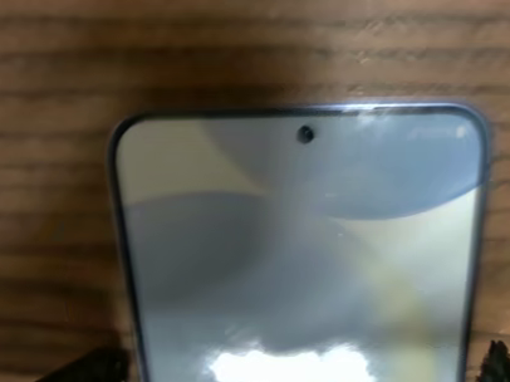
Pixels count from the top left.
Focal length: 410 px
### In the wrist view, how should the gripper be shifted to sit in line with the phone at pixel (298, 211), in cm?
left by 0.1 / up by 3.6

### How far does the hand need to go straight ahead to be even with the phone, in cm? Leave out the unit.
1.2

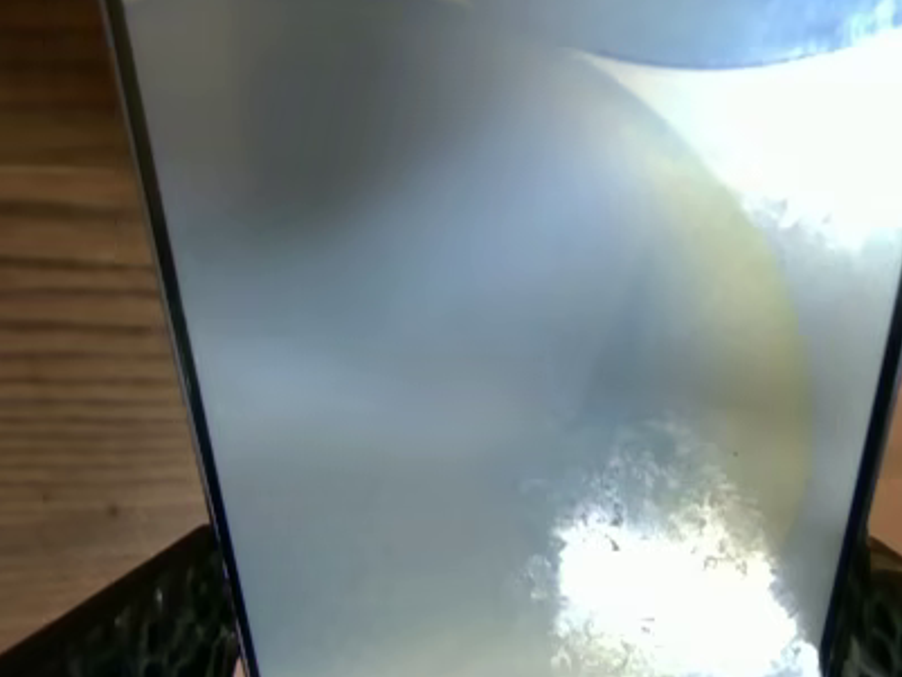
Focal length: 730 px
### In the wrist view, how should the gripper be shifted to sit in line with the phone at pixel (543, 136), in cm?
right by 0.1 / up by 5.8

